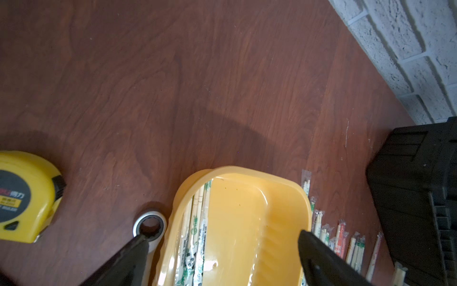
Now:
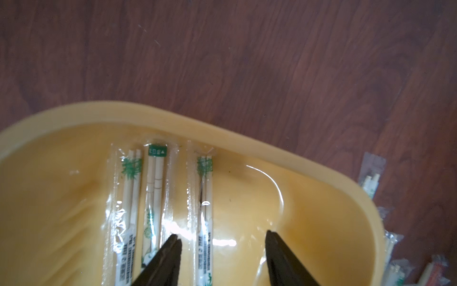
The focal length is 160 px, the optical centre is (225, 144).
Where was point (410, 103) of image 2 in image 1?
[317, 143]
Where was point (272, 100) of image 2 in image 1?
[260, 148]
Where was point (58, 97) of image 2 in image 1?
[157, 159]
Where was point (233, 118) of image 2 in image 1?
[243, 159]
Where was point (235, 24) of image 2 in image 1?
[242, 114]
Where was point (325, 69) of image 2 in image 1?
[281, 131]
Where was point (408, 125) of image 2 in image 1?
[317, 153]
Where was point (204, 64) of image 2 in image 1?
[229, 134]
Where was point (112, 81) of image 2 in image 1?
[186, 147]
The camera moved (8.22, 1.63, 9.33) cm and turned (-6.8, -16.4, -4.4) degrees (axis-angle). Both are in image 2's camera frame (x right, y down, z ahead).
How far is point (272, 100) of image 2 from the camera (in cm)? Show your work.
Same point in image 1: (260, 148)
Lens distortion: small
With the camera's turn undone = (260, 148) rotated by (6.8, 16.4, 4.4) degrees = (313, 133)
Shift in x = 313 − 272 = 41 px
Pixels from centre = 313 − 225 = 88 px
Depth = (focal length × move right − pixels from centre × move ahead) ÷ shift = (160 × 8.22 − 88 × 9.33) ÷ 41 = (1315.2 − 821.04) ÷ 41 = 494.16 ÷ 41 = 12.1 cm
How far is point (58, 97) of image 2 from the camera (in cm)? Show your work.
Same point in image 1: (157, 159)
Lens distortion: small
With the camera's turn undone = (157, 159) rotated by (6.8, 16.4, 4.4) degrees = (206, 136)
Shift in x = 206 − 58 = 148 px
Pixels from centre = 206 − 225 = -19 px
Depth = (focal length × move right − pixels from centre × move ahead) ÷ shift = (160 × 8.22 − (-19) × 9.33) ÷ 148 = (1315.2 − (-177.27)) ÷ 148 = 1492.47 ÷ 148 = 10.1 cm
